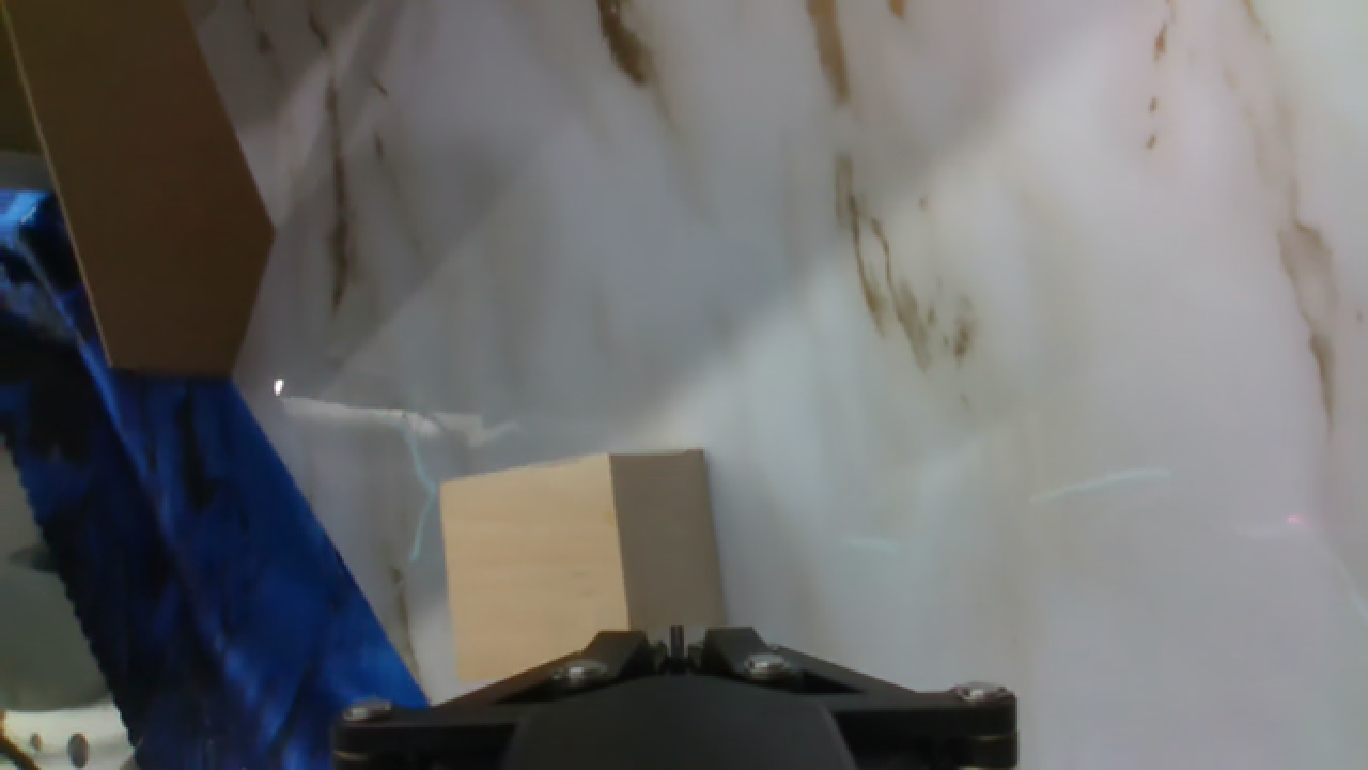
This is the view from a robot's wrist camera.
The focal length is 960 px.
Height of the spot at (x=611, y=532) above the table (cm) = 6
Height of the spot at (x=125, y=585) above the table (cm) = 4
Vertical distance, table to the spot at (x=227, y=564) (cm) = 3
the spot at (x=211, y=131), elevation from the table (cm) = 4
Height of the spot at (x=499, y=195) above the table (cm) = 0
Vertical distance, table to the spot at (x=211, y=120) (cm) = 4
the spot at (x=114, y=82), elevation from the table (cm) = 8
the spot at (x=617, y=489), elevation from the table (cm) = 6
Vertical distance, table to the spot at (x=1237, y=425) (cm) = 0
